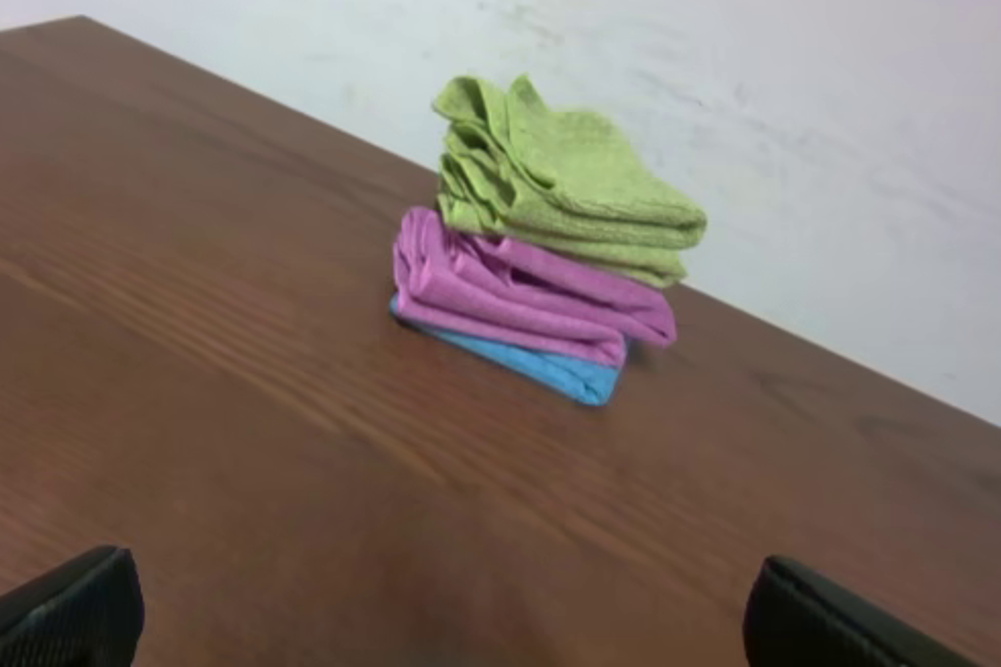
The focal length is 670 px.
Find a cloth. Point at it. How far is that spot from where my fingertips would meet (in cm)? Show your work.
Where the fingertips would meet: pixel (433, 584), depth ≈ 9.5 cm
Cloth: pixel (549, 184), depth ≈ 37.3 cm
Ahead = object depth − fingertip depth = 37.3 − 9.5 = 27.8 cm
Right of the fingertips ≈ 6.3 cm
Down from the fingertips ≈ -12.7 cm
Distance = √(ahead² + right² + down²) = √(27.8² + 6.3² + (-12.7)²) = 31.2 cm
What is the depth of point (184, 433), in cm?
32.1
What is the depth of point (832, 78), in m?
0.53
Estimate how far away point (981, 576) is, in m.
0.43
